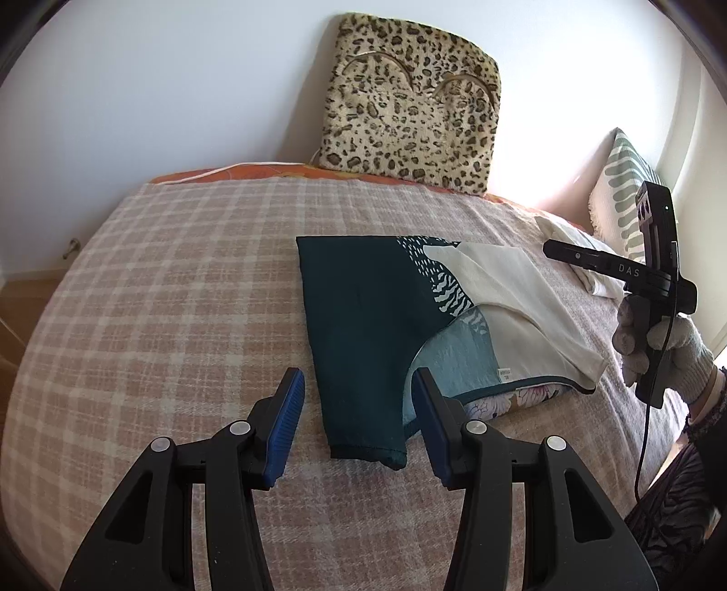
> So how far away from us is the garment at (x=373, y=328) in this picture?
A) 0.085 meters
B) 0.210 meters
C) 0.134 meters
B) 0.210 meters
> So how far away from us is the checked blanket at (x=182, y=282) in this picture?
A) 0.409 meters
B) 0.227 meters
B) 0.227 meters
> So how far away from us is point (x=344, y=80) in this picture?
A) 0.904 meters
B) 0.597 meters
C) 0.261 meters
D) 0.395 meters
D) 0.395 meters
> So how far away from us is point (x=226, y=370) in this picture?
A) 0.253 meters
B) 0.124 meters
C) 0.177 meters
D) 0.086 meters
C) 0.177 meters
